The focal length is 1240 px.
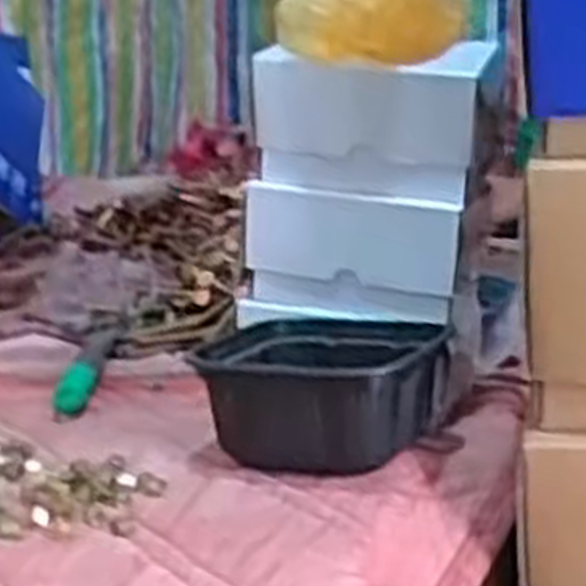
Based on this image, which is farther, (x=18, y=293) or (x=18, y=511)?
(x=18, y=293)

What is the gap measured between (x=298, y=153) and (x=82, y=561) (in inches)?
14.66

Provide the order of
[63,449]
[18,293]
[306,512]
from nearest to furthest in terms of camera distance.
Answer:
[306,512]
[63,449]
[18,293]

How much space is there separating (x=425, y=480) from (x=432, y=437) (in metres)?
0.081

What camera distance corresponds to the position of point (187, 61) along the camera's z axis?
2552 mm

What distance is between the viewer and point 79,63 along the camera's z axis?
220.5 cm

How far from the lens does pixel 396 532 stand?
2.599 feet

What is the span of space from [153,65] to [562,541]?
5.826 feet

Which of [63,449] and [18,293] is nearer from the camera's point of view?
[63,449]

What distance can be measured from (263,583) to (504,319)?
53.1 centimetres

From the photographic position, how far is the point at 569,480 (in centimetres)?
80.3

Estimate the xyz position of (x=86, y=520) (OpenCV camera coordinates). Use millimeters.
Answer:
(-132, 146, 797)

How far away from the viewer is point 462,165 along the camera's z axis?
92.3cm

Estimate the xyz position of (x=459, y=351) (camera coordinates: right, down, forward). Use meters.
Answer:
(0.143, 0.050, 1.056)

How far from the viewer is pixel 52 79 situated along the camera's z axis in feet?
6.843

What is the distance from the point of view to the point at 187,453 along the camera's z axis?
0.912m

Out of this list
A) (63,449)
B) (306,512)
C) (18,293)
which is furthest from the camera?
(18,293)

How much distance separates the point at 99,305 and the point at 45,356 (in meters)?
0.146

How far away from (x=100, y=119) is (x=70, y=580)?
1.635m

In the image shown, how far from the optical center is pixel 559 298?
79.4 centimetres

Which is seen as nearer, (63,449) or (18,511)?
(18,511)

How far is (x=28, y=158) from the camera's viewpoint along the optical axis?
134.4 cm

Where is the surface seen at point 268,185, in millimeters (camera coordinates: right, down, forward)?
(-18, -82, 984)
